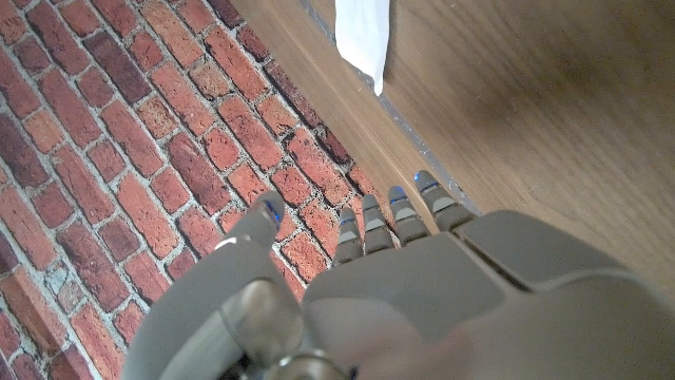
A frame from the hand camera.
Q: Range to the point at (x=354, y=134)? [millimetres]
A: 410 millimetres
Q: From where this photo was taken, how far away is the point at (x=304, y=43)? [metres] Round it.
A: 0.34 metres
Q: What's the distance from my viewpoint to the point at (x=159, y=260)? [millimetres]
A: 495 millimetres
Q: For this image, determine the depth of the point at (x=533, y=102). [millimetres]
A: 130 millimetres
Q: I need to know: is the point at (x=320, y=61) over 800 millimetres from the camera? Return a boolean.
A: false
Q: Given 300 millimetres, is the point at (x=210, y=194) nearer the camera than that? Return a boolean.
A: false
